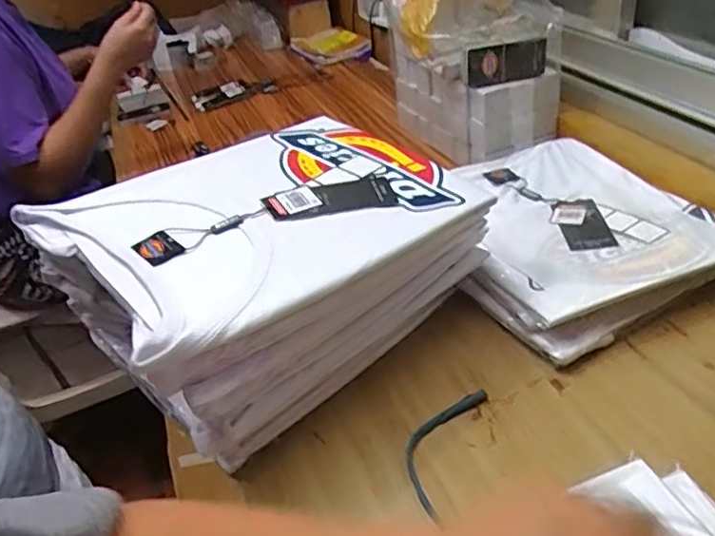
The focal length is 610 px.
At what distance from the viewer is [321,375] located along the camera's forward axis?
1.724 feet

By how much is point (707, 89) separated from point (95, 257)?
0.709m

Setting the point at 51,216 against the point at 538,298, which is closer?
the point at 51,216

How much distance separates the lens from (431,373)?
22.70 inches

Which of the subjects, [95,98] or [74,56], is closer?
[95,98]

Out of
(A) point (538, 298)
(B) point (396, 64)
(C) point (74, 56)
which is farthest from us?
(C) point (74, 56)

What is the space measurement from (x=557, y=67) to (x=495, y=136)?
0.125 m

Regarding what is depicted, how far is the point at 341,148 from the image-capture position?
64.9 cm

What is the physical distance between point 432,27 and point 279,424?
2.049 feet

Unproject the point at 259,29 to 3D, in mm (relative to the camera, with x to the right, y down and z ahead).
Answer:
(-261, -631, 1609)

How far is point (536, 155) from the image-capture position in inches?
33.33

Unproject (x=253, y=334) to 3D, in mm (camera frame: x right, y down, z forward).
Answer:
(-73, 46, 426)

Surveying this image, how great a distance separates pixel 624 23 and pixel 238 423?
2.458 feet

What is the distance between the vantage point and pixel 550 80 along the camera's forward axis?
0.858 metres

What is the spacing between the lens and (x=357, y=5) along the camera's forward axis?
5.068 ft

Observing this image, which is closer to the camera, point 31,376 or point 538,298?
point 538,298

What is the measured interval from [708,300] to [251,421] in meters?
0.477

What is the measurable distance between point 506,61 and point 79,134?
2.614ft

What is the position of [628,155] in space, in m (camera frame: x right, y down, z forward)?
(0.363, -0.151, 0.829)

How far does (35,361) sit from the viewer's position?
4.181 ft

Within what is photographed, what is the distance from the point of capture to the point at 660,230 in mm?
668

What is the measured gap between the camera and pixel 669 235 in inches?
25.88

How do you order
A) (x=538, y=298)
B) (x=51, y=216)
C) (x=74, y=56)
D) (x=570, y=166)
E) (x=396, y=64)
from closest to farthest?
1. (x=51, y=216)
2. (x=538, y=298)
3. (x=570, y=166)
4. (x=396, y=64)
5. (x=74, y=56)
